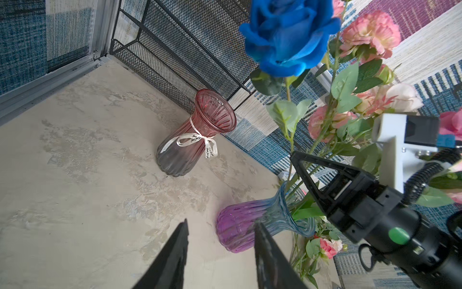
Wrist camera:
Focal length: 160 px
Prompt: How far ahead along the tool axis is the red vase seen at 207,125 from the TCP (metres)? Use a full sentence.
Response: The remaining forward travel before the fingers are even with the red vase seen at 207,125 is 0.226 metres.

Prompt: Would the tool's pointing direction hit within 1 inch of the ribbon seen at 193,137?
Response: No

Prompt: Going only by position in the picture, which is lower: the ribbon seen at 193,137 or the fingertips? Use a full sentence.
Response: In the picture, the fingertips appear lower than the ribbon seen at 193,137.

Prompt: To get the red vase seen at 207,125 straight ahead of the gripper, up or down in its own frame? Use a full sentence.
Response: In the gripper's own frame, the vertical direction toward the red vase seen at 207,125 is down.

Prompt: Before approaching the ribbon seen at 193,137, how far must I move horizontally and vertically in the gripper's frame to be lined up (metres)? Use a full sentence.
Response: The in-plane displacement from the gripper axis to the ribbon seen at 193,137 amounts to 0.054 metres to the left and 0.055 metres down.

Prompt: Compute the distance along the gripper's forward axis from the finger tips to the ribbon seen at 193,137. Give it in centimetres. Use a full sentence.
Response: Moving straight along its axis, the tool tip reaches the level of the ribbon seen at 193,137 after 23.2 centimetres.

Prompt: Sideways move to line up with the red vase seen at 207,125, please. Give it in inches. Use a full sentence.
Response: The left/right displacement of the red vase seen at 207,125 relative to the tool tip is 0.9 inches to the left.

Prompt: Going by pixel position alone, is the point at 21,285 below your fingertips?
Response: Yes.

